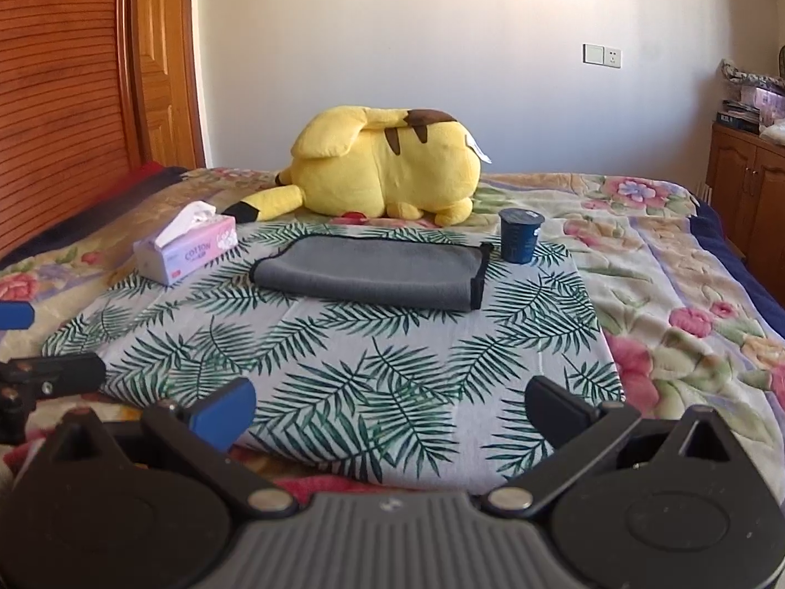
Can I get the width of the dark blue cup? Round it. ~2 in.
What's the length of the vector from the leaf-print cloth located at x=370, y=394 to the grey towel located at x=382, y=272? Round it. ~8 in.
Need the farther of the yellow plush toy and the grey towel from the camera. The yellow plush toy.
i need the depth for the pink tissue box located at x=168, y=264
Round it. ~20 in.
